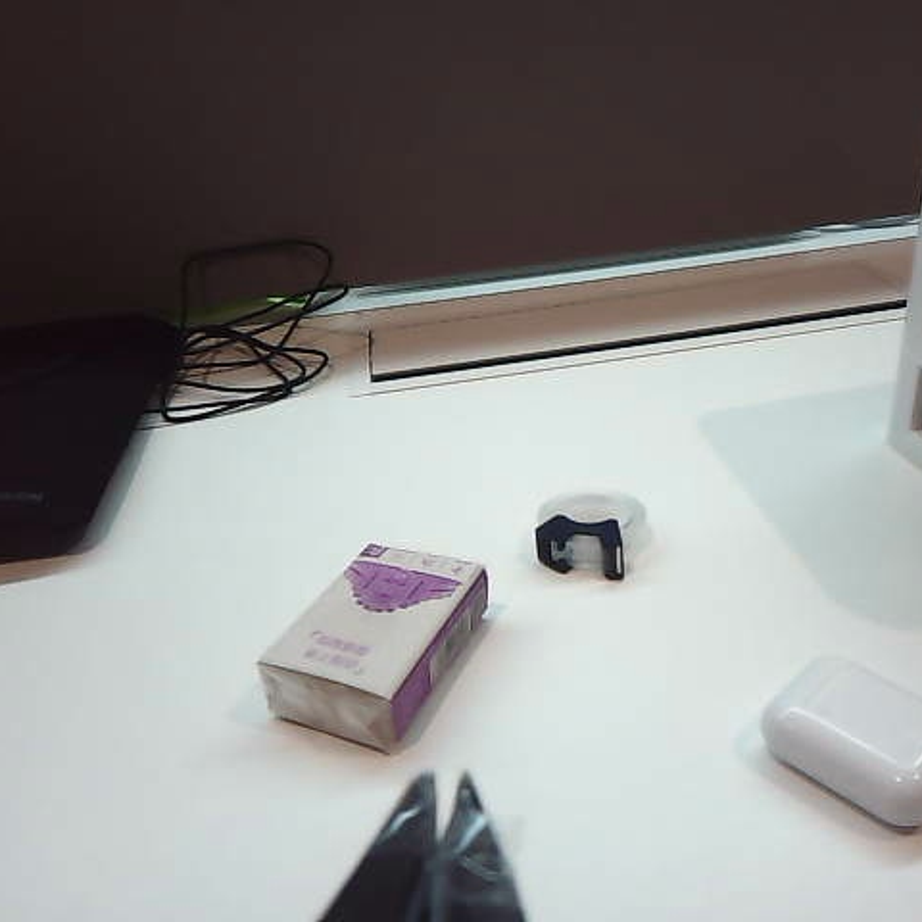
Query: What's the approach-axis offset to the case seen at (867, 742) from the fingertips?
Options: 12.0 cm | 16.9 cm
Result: 12.0 cm
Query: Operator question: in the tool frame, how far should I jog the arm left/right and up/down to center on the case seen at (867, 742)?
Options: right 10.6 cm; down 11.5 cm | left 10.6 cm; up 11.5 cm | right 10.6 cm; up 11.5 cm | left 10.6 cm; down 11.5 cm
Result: right 10.6 cm; down 11.5 cm
